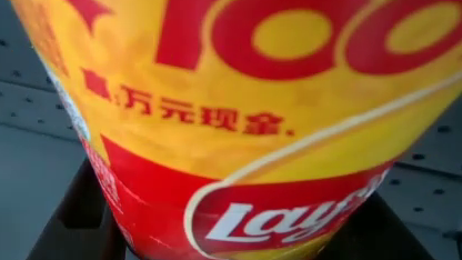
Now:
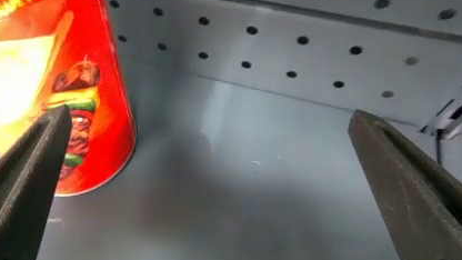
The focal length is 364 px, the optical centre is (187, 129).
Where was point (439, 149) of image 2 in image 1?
[460, 250]
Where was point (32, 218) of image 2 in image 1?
on the gripper
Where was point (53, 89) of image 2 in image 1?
moved
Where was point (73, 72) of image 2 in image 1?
moved
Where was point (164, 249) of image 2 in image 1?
out of view
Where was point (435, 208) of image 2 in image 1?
on the gripper
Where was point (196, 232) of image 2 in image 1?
out of view
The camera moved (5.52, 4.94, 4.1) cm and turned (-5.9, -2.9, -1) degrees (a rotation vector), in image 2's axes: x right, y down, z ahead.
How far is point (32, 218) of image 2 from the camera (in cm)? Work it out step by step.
Same point in image 1: it moves with the camera, so can't triangulate
Depth by eye ≈ 9.0 cm
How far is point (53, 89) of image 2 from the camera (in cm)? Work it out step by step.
Same point in image 1: it moved, so can't triangulate
Depth by eye ≈ 13.8 cm
